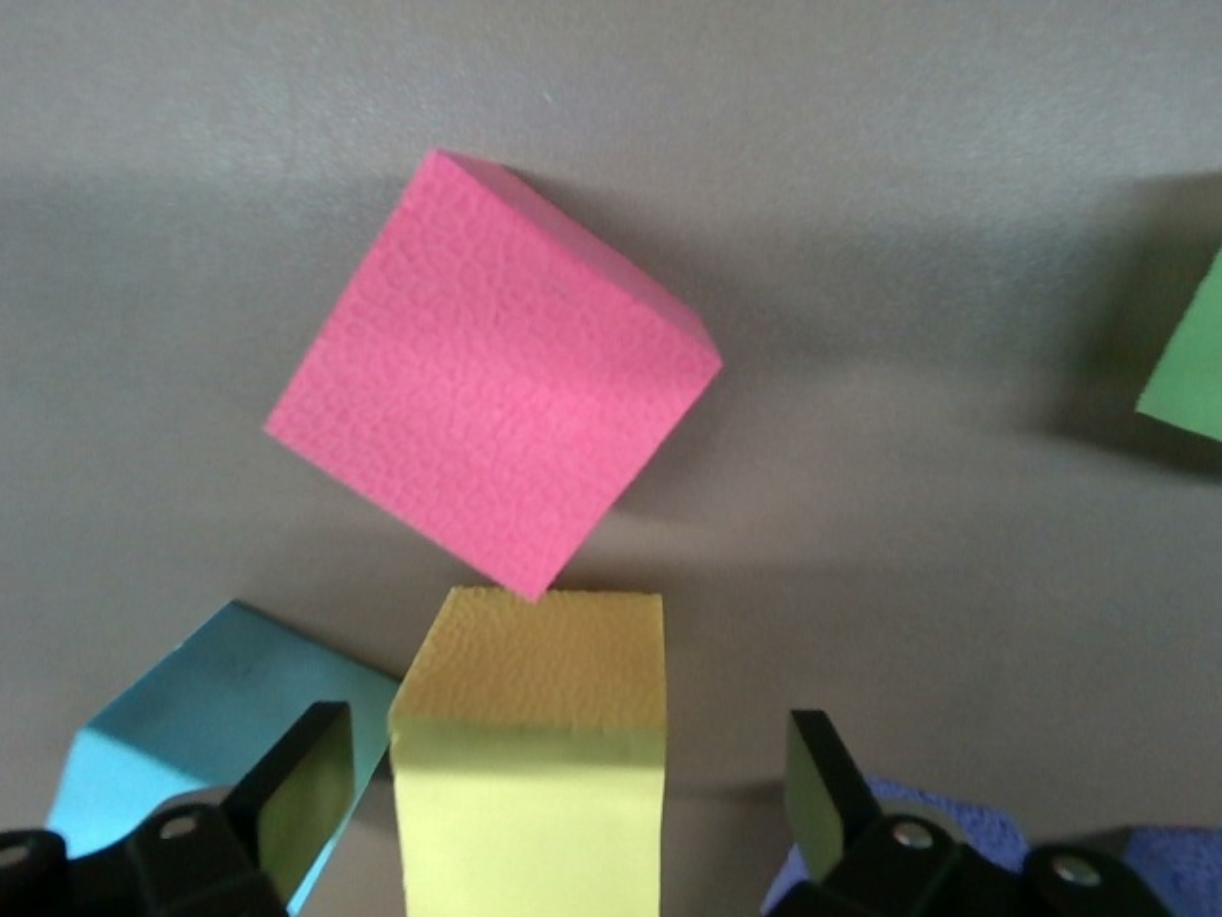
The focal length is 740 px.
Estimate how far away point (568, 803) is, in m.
0.157
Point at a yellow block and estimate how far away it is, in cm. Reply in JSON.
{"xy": [535, 734], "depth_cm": 15.4}
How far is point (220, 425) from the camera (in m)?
0.197
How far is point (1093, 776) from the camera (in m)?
0.224
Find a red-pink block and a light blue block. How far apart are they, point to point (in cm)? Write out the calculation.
Red-pink block: at (487, 362), depth ≈ 12.8 cm
Light blue block: at (189, 719), depth ≈ 17.9 cm
Difference in the image plane ≈ 11.4 cm
Depth difference = 17.9 − 12.8 = 5.1 cm
Distance = √(difference in the image plane² + depth difference²) = √(11.4² + 5.1²) = 12.5 cm
